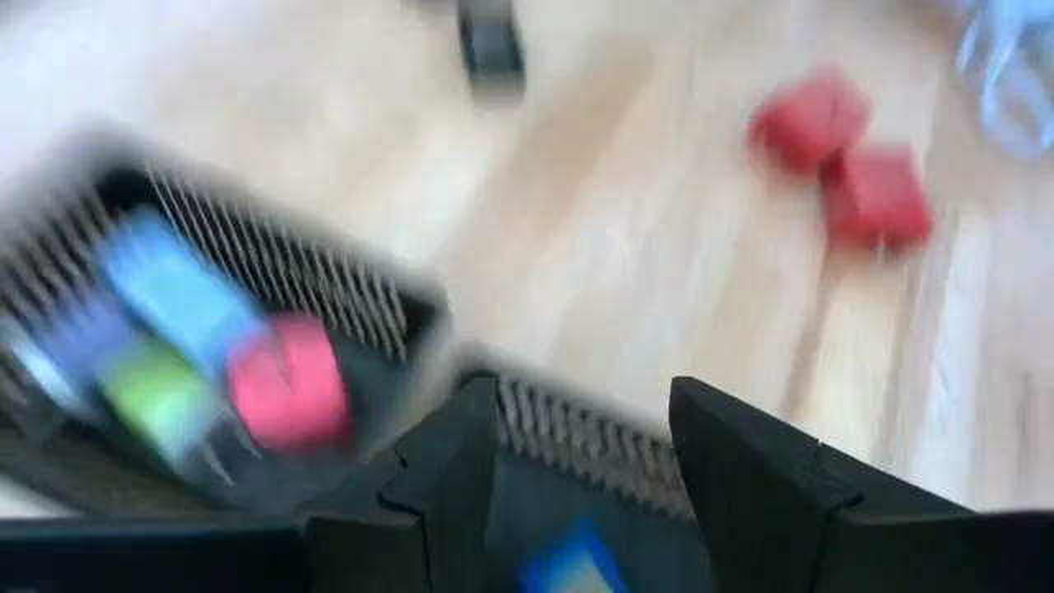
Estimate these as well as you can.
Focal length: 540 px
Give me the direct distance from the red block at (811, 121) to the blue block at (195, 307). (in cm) My estimate is 33.0 cm.
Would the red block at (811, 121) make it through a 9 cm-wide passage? yes
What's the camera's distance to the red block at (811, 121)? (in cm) 31.3 cm.
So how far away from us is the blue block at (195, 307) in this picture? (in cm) 19.2 cm from the camera.
